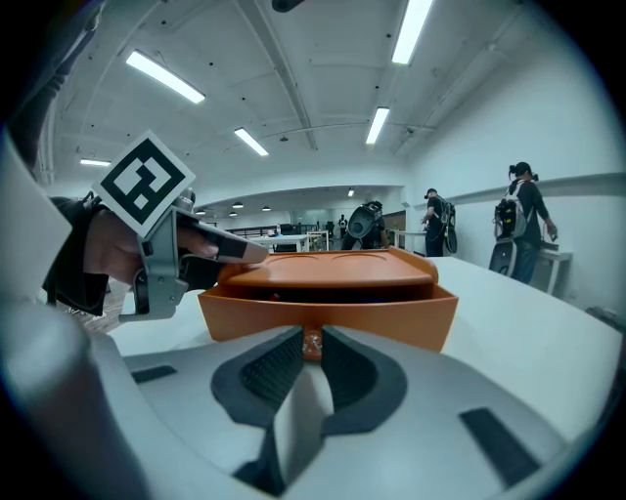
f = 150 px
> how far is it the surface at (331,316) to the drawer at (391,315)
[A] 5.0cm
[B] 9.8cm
A
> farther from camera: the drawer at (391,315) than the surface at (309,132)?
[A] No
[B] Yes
A
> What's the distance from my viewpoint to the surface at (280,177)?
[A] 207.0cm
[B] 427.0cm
B
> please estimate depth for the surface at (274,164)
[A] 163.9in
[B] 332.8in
A
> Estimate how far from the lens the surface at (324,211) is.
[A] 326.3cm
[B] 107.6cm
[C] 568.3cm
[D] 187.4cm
C
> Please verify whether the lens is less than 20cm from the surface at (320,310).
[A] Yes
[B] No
A
